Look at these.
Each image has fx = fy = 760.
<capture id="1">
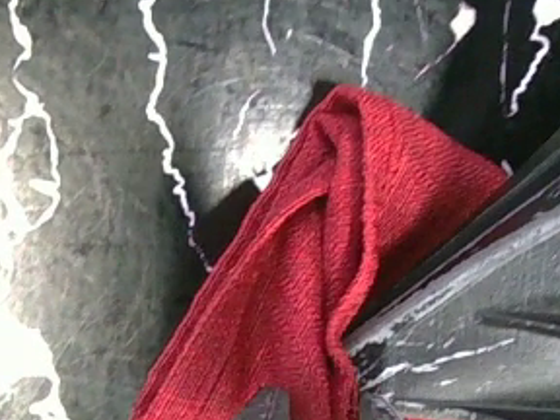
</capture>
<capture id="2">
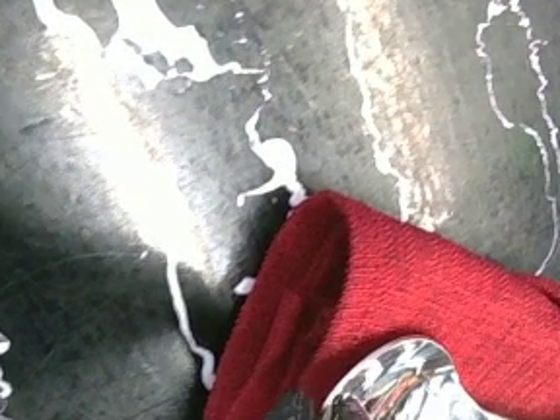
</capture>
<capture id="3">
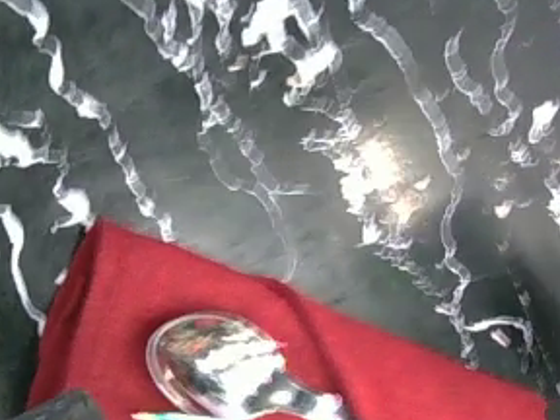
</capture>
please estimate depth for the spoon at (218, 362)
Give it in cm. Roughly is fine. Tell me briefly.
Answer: Close to 30 cm.
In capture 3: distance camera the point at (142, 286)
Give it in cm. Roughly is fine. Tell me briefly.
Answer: Maybe 30 cm.
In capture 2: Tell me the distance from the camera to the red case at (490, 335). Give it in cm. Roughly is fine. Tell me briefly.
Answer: 18 cm or so.
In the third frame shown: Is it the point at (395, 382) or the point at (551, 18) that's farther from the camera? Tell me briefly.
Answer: The point at (551, 18) lies farther out.
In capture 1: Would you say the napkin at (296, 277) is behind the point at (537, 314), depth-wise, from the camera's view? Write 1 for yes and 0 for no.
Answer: 1
